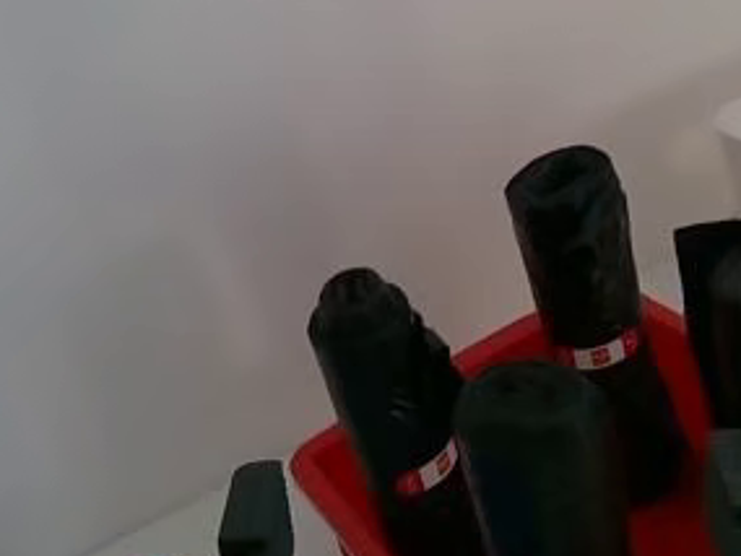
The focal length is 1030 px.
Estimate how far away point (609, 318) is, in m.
0.404
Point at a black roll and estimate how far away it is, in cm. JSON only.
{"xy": [534, 424], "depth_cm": 26.8}
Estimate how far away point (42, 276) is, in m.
0.464
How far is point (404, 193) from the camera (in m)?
0.545
